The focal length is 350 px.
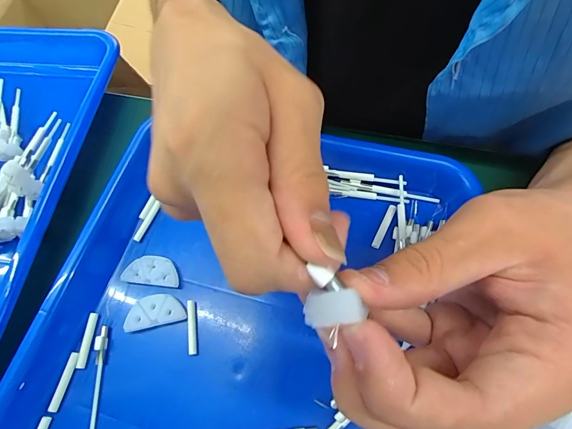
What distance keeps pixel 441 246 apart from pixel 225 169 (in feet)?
0.255

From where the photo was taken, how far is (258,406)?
0.206m

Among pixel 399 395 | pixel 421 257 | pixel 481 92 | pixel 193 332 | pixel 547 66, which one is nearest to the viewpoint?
pixel 399 395

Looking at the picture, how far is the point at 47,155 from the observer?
11.11 inches

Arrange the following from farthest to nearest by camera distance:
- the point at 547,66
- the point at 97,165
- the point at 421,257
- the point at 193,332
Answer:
1. the point at 97,165
2. the point at 193,332
3. the point at 547,66
4. the point at 421,257

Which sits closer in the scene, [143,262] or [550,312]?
[550,312]

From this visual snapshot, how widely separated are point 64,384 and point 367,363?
0.689ft

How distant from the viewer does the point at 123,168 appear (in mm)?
254

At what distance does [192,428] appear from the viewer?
0.664 ft

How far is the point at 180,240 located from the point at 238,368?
9.7 centimetres

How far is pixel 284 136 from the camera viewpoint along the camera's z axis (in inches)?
4.66

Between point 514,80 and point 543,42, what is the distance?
0.073 feet

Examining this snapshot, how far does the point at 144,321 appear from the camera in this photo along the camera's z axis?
225mm

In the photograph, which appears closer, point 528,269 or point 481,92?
point 528,269

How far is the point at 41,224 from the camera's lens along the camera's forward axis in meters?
0.242

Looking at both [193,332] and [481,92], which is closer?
[481,92]

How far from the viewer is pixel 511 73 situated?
184 millimetres

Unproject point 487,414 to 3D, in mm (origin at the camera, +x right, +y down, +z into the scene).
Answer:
(53, 52, 92)

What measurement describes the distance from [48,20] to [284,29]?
4.142ft

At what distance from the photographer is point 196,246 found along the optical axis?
0.250 m

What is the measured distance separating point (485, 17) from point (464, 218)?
0.090 meters

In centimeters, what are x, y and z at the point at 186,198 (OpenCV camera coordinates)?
(-3.4, -0.5, 11.9)

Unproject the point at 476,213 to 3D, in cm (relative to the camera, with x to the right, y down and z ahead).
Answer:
(6.8, 0.0, 12.6)
